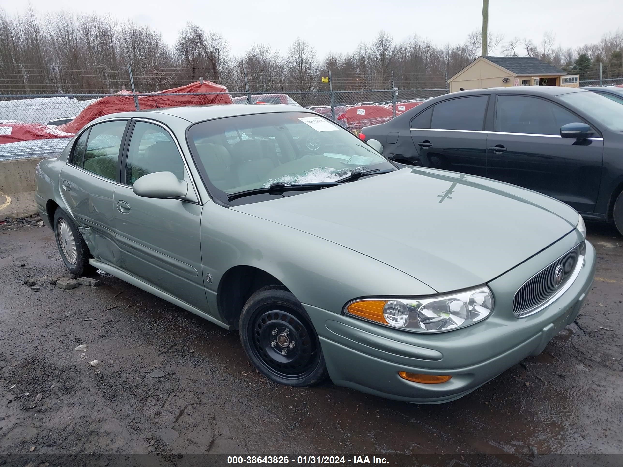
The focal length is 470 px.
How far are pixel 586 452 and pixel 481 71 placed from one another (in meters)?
25.9

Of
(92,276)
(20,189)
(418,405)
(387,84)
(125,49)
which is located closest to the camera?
(418,405)

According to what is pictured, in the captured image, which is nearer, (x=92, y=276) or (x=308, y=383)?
(x=308, y=383)

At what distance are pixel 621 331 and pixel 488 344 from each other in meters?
1.70

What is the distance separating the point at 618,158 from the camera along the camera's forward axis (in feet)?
14.8

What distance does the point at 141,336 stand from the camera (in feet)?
11.6

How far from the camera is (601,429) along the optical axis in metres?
2.28

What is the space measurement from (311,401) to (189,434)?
0.67 meters

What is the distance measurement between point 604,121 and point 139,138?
449cm

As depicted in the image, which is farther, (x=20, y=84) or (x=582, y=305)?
(x=20, y=84)

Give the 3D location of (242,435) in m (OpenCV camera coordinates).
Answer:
(-0.35, 1.03, 2.40)

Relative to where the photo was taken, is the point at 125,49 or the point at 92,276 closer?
the point at 92,276

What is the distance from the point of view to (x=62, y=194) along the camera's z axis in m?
4.38

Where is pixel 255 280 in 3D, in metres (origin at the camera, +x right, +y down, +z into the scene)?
(-0.34, 0.28, 2.85)

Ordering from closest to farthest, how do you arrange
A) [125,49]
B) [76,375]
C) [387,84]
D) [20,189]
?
[76,375] < [20,189] < [387,84] < [125,49]

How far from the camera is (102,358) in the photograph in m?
3.25

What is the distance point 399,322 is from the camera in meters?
2.08

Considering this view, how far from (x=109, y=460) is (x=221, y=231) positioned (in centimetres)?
128

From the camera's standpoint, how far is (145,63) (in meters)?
23.9

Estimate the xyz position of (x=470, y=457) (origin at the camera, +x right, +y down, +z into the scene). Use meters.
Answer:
(0.73, 1.02, 2.16)

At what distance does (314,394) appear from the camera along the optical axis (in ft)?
8.84

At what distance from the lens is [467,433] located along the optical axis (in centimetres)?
232

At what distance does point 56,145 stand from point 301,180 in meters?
7.22
